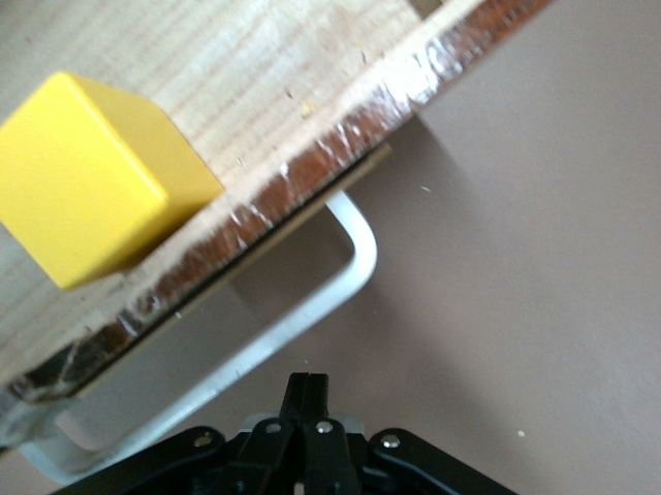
1. need distance the white handle at 283,330 to the spot at pixel 619,76
(in meters)
0.261 meters
2. Of the spot at pixel 619,76 and the white handle at 283,330, which one is farther from the camera?
the spot at pixel 619,76
3. Out of the spot at pixel 324,414 and the spot at pixel 356,97, which is closer in?
the spot at pixel 356,97
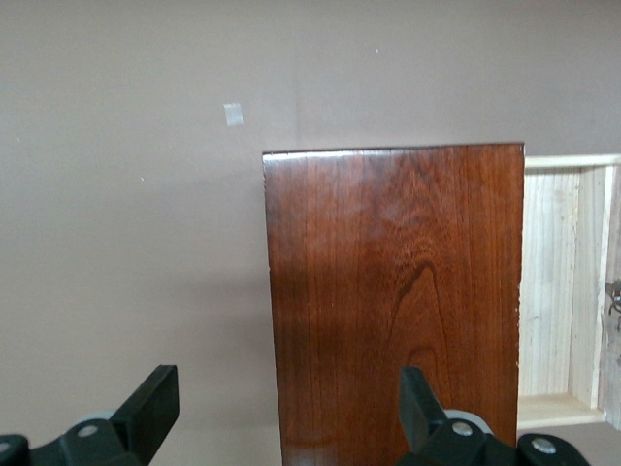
4. need distance the box at 392,292 to the drawer tray at 553,282
(in meters)
0.252 meters
5. Of the box at 392,292 and the drawer tray at 553,282, which one is farther from the camera?
the drawer tray
6. Out of the spot at pixel 114,103 and the spot at pixel 431,267, which is closer in?
the spot at pixel 431,267
